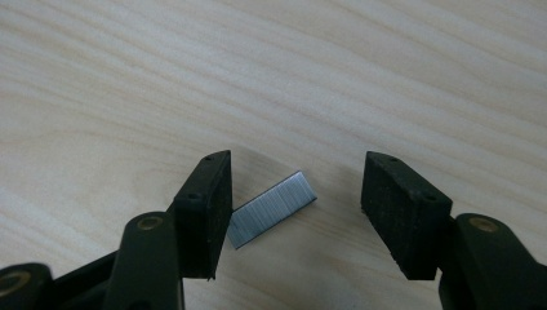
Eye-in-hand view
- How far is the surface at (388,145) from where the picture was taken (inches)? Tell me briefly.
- 4.6 in.
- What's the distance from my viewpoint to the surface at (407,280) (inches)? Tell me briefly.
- Maybe 4.4 in.
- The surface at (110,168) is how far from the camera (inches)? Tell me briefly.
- Roughly 4.4 in.
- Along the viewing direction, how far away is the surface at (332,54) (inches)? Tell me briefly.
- Depth: 4.7 in.
